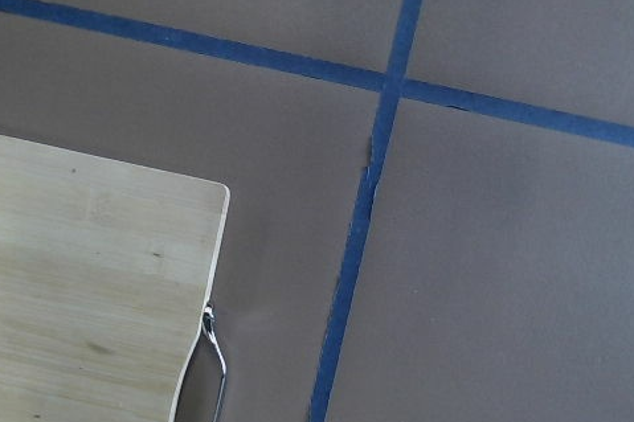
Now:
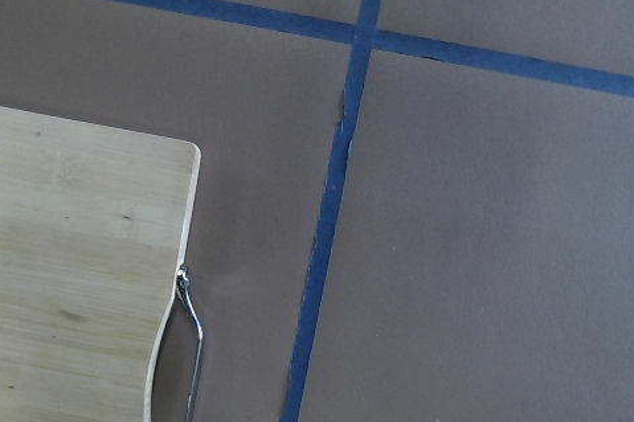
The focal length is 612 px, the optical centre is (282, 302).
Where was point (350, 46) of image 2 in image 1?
[378, 94]
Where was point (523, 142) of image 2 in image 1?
[544, 191]
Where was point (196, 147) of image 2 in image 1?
[226, 188]
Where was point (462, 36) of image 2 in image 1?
[488, 87]
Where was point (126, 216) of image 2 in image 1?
[156, 253]
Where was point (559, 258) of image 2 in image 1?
[576, 306]
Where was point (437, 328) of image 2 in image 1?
[455, 370]
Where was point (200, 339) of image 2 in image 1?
[223, 374]
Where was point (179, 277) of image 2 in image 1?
[205, 313]
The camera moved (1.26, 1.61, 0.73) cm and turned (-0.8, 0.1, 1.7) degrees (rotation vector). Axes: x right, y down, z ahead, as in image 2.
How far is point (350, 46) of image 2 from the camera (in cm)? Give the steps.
Same point in image 1: (378, 94)
Lens distortion: small
Without the rotation = (378, 94) rotated by (0.8, -0.1, -1.7) degrees = (371, 82)
Disparity in y = 82 − 46 = 36 px
Pixels from centre = 82 − 302 = -220 px
Depth = (focal length × move down − pixels from centre × move ahead) / disparity = (612 × 1.61 − (-220) × 0.73) / 36 = (985.32 − (-160.6)) / 36 = 1145.92 / 36 = 31.8 cm
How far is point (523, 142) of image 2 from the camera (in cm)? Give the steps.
Same point in image 1: (544, 191)
Lens distortion: small
Without the rotation = (544, 191) rotated by (0.8, -0.1, -1.7) degrees = (540, 175)
Disparity in y = 175 − 142 = 33 px
Pixels from centre = 175 − 302 = -127 px
Depth = (focal length × move down − pixels from centre × move ahead) / disparity = (612 × 1.61 − (-127) × 0.73) / 33 = (985.32 − (-92.71)) / 33 = 1078.03 / 33 = 32.7 cm
